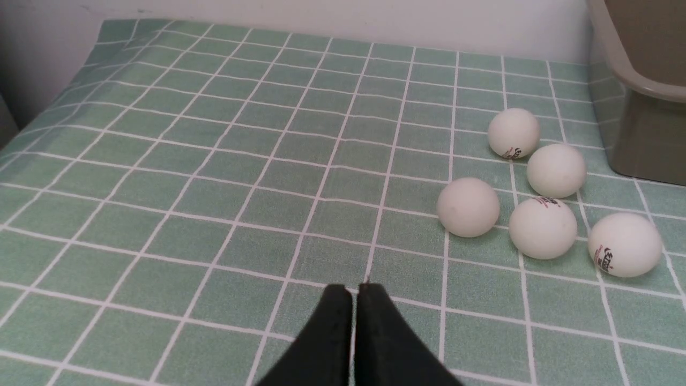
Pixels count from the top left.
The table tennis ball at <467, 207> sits 309 mm from the camera.
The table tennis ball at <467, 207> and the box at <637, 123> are 143 mm apart.
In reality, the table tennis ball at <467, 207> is 40 mm wide.
